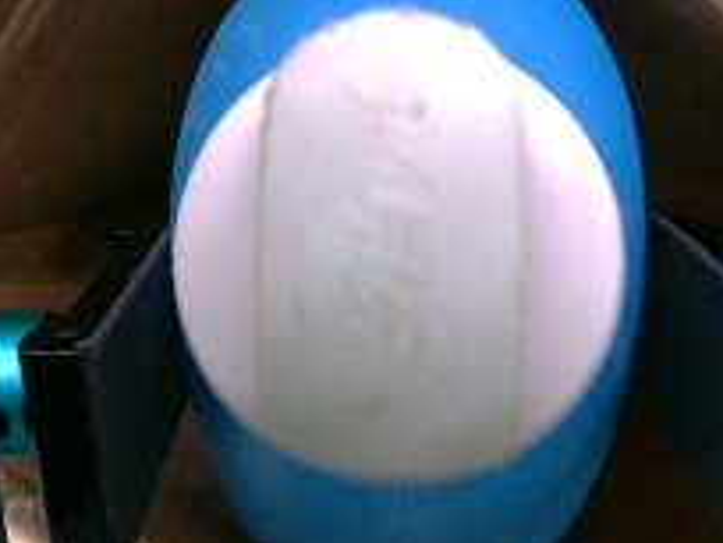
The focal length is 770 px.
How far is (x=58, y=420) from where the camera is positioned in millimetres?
75

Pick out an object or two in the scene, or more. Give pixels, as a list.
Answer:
- bottle (402, 267)

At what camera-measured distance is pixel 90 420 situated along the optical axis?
75mm

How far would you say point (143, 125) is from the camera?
0.167 meters

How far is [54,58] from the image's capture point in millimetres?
116

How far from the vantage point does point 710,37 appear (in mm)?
89

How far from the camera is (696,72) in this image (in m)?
0.087

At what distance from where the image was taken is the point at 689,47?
8.7 centimetres
